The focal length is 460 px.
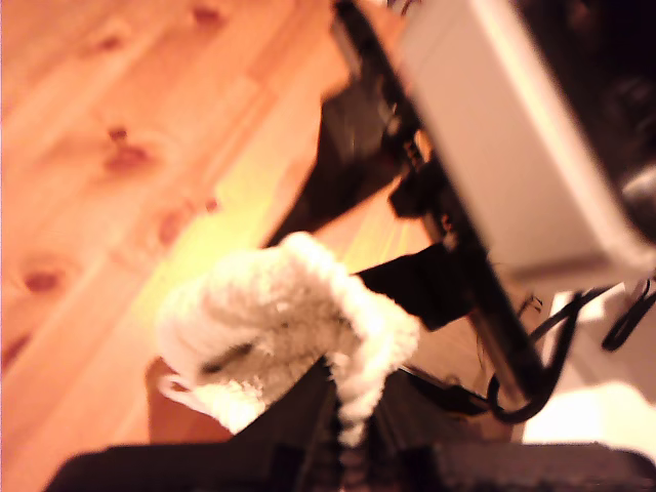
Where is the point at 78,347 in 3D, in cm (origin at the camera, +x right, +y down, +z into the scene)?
(-20.5, 7.3, 36.7)

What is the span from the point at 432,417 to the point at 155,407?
333 millimetres

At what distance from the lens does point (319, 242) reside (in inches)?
17.32

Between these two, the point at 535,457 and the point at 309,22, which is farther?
the point at 309,22

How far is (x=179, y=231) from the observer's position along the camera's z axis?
421 mm

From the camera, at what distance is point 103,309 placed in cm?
38.2

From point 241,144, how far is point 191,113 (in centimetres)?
5.8

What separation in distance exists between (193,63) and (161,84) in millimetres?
44

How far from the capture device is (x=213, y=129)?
1.532 ft

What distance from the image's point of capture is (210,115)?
472mm

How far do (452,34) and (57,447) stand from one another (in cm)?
38.4

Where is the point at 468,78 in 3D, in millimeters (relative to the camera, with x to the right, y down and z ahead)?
(25, -35, 91)

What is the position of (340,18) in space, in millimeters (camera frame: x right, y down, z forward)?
(1, -98, 193)

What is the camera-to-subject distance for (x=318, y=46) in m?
0.540

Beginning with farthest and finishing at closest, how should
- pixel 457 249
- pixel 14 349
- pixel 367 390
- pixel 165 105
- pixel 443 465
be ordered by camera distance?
pixel 165 105
pixel 14 349
pixel 457 249
pixel 367 390
pixel 443 465

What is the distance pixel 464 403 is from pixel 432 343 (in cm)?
19.2

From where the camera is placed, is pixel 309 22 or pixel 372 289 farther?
pixel 309 22

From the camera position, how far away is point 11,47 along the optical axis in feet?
1.457

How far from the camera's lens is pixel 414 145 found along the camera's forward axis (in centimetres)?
17.5

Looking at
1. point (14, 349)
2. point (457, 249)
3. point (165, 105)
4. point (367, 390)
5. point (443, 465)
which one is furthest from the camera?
point (165, 105)

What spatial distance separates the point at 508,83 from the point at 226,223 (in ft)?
1.236

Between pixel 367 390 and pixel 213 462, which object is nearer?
pixel 213 462

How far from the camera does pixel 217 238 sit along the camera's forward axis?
42.7 centimetres
